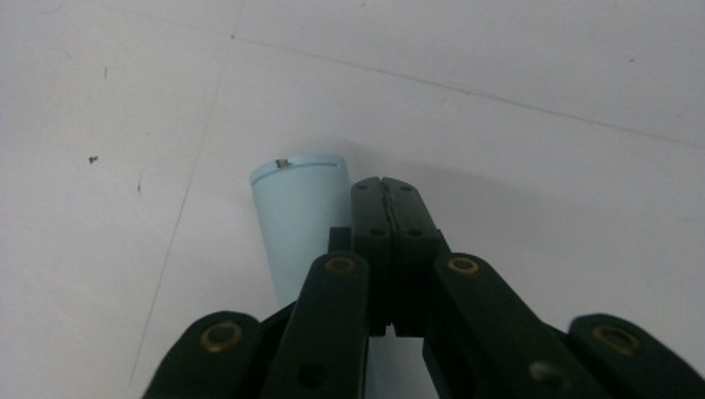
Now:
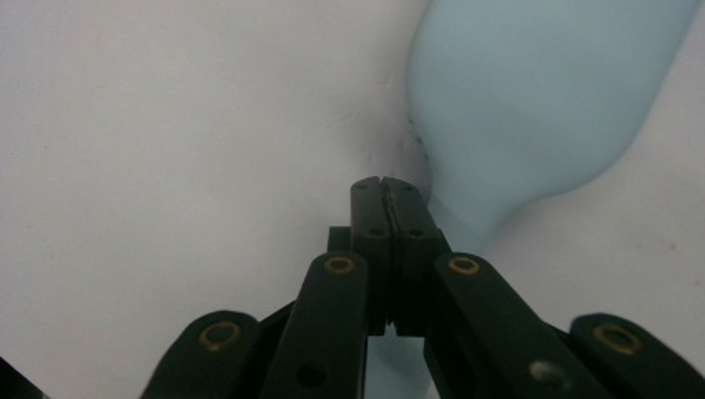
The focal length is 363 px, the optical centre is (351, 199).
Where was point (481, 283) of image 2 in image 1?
on the gripper
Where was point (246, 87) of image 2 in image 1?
out of view
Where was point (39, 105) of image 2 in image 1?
out of view
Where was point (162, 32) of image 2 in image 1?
out of view
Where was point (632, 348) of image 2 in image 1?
on the gripper
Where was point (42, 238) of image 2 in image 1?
out of view
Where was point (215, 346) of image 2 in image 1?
on the gripper
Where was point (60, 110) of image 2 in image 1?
out of view
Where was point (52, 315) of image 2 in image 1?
out of view
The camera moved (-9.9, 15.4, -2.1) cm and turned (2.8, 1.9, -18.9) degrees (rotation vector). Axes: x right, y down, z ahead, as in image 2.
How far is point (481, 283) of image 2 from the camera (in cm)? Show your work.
In image 1: it moves with the camera, so can't triangulate
Estimated depth ≈ 6.8 cm
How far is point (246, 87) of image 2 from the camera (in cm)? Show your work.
In image 1: out of view, so can't triangulate
Estimated depth ≈ 14.4 cm
